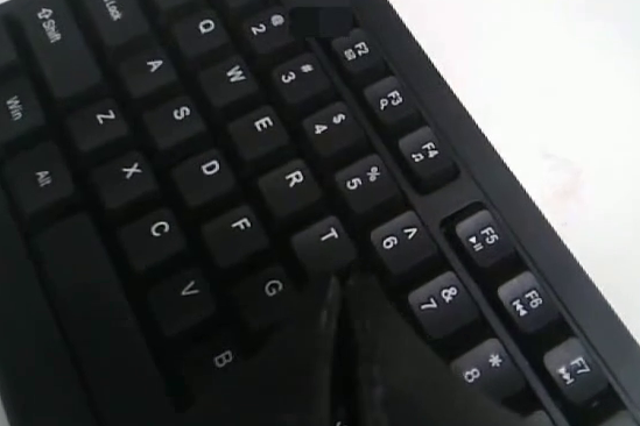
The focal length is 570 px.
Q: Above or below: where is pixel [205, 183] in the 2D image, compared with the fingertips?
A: above
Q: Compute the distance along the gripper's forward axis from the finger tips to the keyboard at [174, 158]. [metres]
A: 0.052
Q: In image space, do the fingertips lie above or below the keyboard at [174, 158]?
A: below
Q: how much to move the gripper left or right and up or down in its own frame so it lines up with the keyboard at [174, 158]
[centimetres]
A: 4.5 left, then 2.4 up
